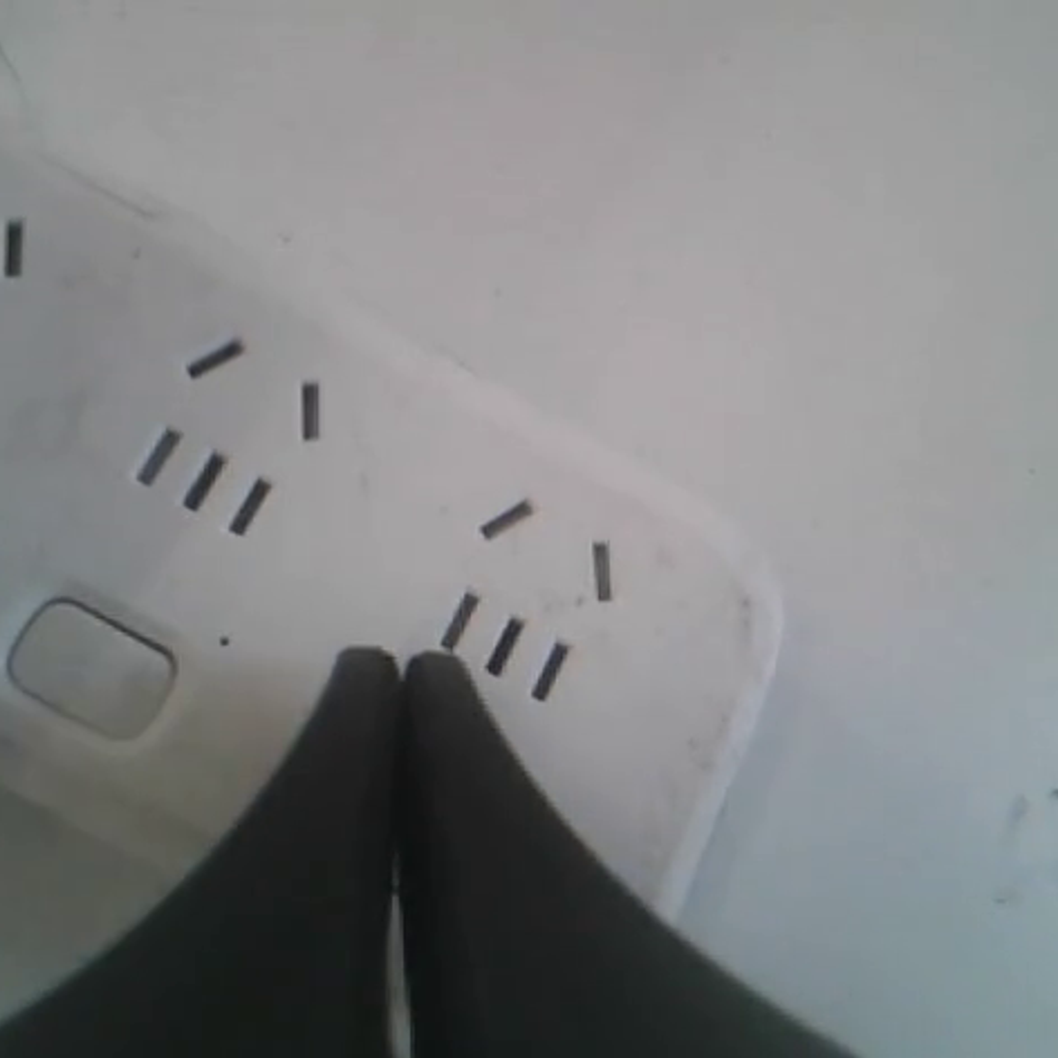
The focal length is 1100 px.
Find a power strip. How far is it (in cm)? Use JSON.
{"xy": [66, 487], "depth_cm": 14.5}
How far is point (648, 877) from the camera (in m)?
0.141
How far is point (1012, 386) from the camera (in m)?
0.174
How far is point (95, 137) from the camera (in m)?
0.174
